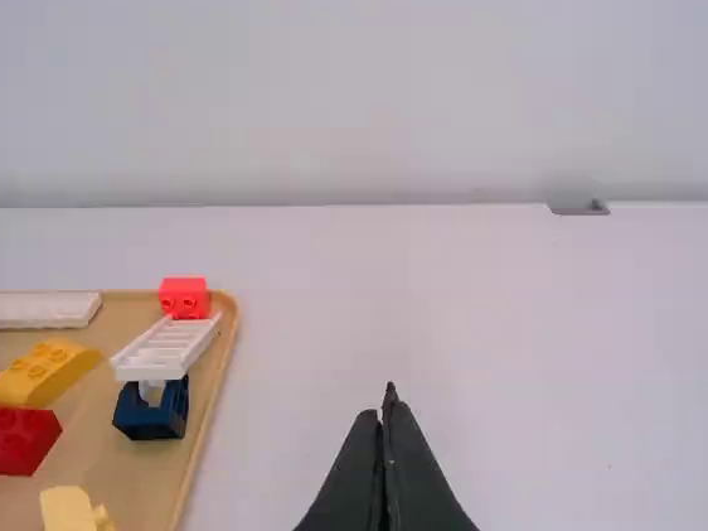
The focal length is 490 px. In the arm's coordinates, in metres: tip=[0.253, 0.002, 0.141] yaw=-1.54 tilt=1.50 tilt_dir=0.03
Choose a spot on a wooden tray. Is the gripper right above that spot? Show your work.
Wooden tray: pixel (144, 488)
Where the gripper would land: below the image
Error right in the image ~ -0.135 m
Error up in the image ~ 0.107 m
Image right, in the arm's axes = (cos(yaw), sin(yaw)) = (cos(-1.54), sin(-1.54)) = (0.031, -1.000)
Image up, in the arm's axes = (-sin(yaw), cos(yaw)) = (1.000, 0.031)
Move = error right * image right + error up * image up = -0.135 * (0.031, -1.000) + 0.107 * (1.000, 0.031) = (0.103, 0.138) m
New position = tip + move = (0.253, 0.002) + (0.103, 0.138) = (0.356, 0.140) m
Distance to move = sqrt(0.103**2 + 0.138**2) = 0.172 m
Lined up (within 0.02 m)? 0.172 >= 0.02, so no
